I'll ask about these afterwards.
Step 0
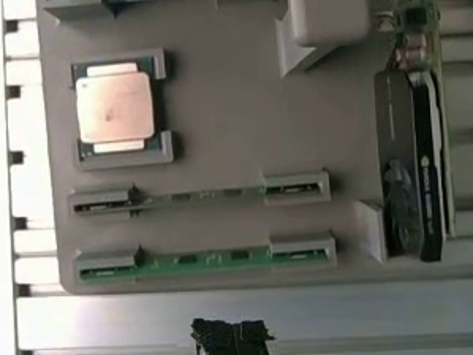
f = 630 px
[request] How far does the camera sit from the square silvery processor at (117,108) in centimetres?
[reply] around 34.8 centimetres
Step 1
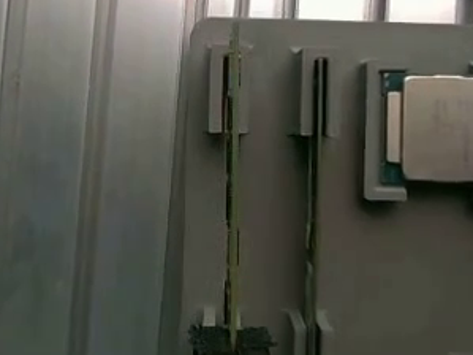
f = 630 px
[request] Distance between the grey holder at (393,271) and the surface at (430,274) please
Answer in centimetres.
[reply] around 1.6 centimetres
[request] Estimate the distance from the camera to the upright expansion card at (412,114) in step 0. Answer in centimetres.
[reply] around 29.1 centimetres
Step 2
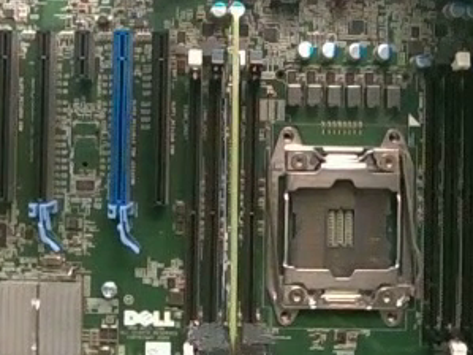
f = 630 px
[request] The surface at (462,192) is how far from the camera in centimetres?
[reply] around 33.8 centimetres
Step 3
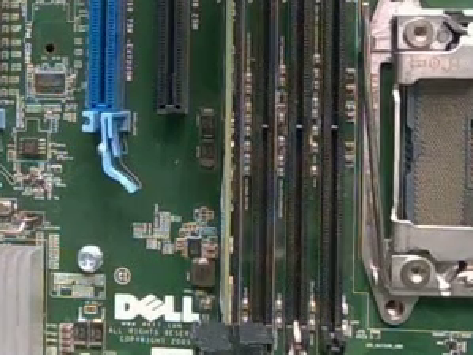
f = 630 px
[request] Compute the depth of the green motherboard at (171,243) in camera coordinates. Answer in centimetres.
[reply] around 19.8 centimetres
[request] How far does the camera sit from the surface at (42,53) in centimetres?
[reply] around 19.4 centimetres
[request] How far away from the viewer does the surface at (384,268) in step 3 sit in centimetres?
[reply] around 19.3 centimetres
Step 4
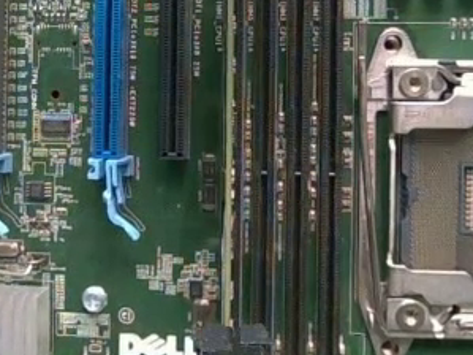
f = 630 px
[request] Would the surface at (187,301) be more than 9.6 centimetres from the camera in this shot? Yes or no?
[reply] yes
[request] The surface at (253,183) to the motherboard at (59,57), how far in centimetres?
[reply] around 7.6 centimetres
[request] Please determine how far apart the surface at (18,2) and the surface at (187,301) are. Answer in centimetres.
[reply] around 11.3 centimetres
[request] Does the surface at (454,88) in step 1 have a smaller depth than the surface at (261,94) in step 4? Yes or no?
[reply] no
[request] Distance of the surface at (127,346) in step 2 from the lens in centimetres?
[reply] around 33.9 centimetres
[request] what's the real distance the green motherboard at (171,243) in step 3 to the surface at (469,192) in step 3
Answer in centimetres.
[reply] around 9.1 centimetres
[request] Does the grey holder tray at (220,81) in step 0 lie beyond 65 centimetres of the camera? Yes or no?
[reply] no
